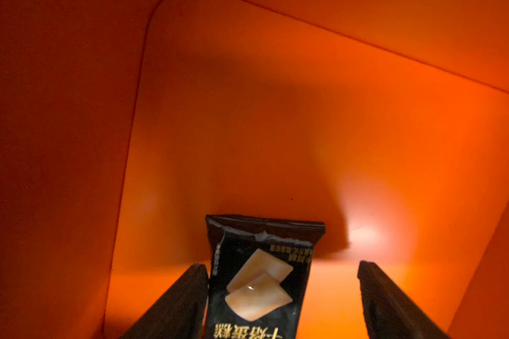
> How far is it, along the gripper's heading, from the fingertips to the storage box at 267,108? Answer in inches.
~1.2 inches
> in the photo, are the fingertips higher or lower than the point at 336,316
higher
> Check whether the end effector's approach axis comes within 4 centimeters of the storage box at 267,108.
no
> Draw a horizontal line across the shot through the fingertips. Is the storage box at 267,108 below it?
no
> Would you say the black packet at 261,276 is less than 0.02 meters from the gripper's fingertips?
yes
